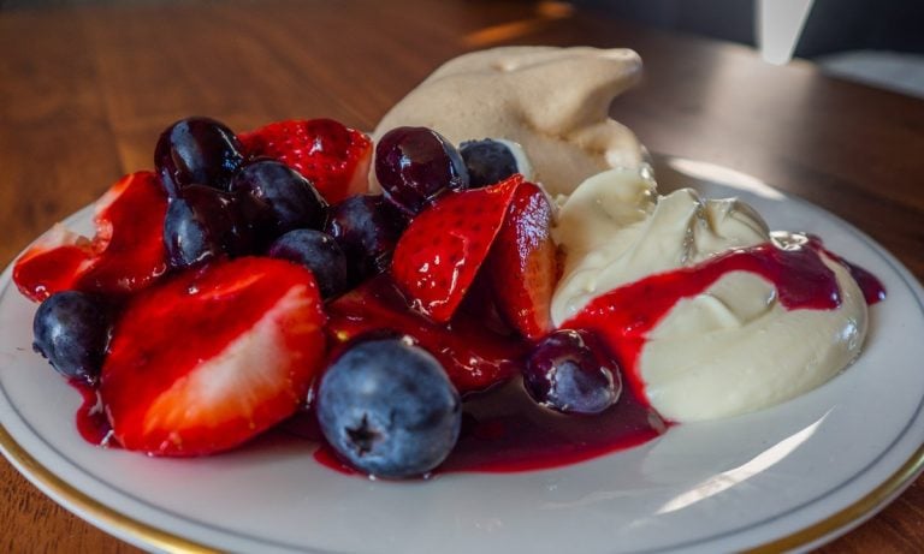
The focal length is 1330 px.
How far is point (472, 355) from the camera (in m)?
0.177
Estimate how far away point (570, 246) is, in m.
0.196
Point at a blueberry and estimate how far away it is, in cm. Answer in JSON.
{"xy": [389, 409], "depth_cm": 15.2}
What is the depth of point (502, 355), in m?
0.180
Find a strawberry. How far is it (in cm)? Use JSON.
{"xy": [213, 356], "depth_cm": 16.1}
